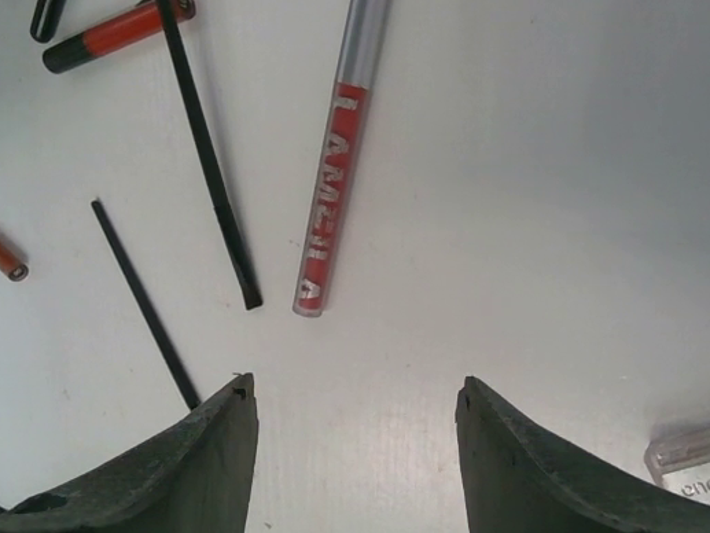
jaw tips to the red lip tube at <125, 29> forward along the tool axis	20.2 cm
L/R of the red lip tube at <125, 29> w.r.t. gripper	Left
